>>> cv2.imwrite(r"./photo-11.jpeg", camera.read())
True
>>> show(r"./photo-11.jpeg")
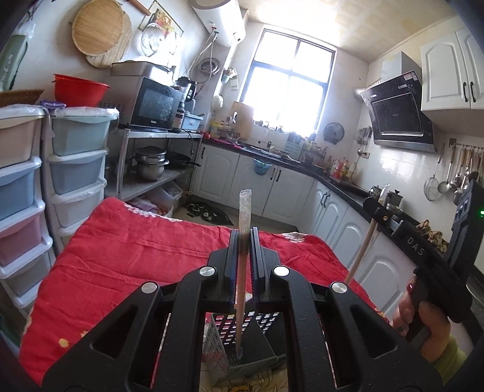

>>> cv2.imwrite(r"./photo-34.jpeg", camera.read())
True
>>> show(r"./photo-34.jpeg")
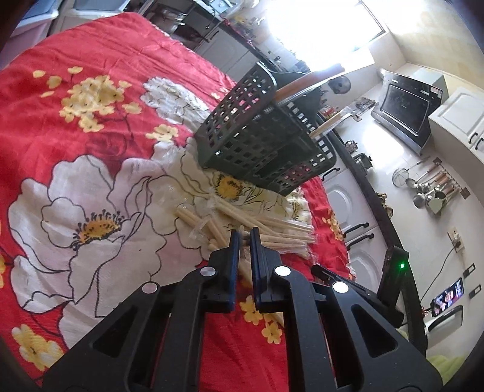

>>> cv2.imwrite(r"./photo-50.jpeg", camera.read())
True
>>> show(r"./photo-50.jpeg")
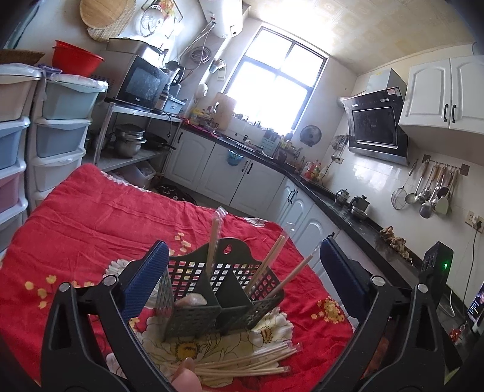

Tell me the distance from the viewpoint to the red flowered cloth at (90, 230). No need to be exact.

About 0.3 m.

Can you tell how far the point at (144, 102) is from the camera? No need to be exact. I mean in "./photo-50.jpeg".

The camera is 0.9 m from the point at (144, 102).

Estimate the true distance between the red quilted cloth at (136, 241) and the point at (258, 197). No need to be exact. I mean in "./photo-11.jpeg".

Roughly 1.6 m in a straight line.

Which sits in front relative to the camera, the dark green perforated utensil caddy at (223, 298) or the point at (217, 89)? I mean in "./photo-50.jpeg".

The dark green perforated utensil caddy at (223, 298) is nearer.

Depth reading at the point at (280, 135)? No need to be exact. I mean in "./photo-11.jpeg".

About 2.3 m from the camera.

